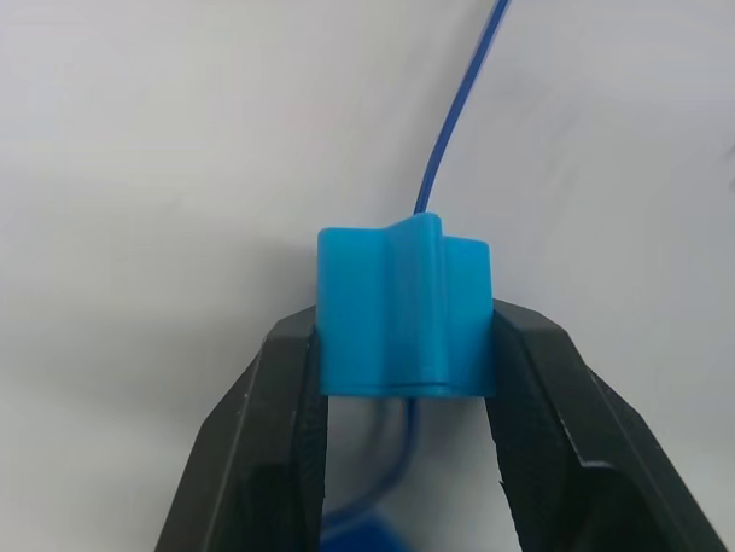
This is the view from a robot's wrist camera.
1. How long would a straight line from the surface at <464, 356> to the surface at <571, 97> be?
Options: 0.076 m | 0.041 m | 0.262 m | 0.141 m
0.076 m
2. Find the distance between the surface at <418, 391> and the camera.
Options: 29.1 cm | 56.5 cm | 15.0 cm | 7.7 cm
7.7 cm
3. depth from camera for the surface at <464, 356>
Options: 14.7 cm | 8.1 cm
8.1 cm
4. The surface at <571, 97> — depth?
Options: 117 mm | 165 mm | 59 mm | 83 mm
117 mm
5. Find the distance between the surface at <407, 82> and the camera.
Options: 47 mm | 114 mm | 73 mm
114 mm
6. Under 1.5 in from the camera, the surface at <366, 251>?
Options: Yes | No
No
